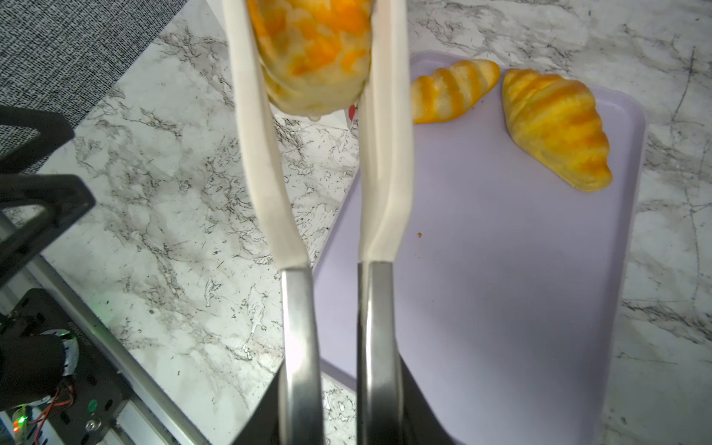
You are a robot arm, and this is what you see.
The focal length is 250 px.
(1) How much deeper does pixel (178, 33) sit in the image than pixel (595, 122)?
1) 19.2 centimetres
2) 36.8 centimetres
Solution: 1
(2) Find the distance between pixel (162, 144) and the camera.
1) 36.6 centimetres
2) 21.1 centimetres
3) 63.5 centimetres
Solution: 1
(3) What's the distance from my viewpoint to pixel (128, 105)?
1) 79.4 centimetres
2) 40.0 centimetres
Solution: 2
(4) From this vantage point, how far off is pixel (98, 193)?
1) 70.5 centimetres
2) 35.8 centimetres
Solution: 2
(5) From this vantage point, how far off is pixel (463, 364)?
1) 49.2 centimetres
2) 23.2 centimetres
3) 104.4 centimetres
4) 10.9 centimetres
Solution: 2
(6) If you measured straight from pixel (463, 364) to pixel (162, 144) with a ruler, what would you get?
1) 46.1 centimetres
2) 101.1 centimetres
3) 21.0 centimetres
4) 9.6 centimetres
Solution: 1
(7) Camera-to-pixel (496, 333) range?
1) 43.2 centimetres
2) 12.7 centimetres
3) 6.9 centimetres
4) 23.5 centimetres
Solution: 4
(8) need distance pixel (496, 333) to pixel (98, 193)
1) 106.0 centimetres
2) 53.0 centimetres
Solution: 2
